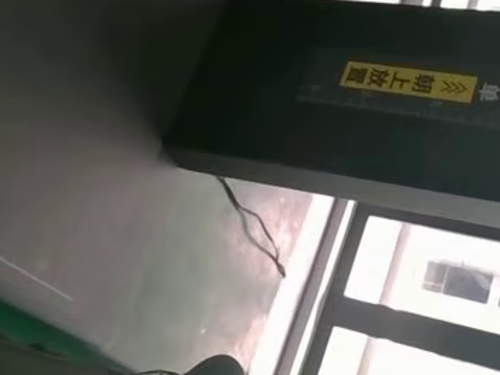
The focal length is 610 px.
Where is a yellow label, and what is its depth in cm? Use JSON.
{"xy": [408, 81], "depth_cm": 40.3}
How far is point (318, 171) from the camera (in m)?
0.403
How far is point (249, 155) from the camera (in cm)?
42.6
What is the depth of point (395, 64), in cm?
41.1
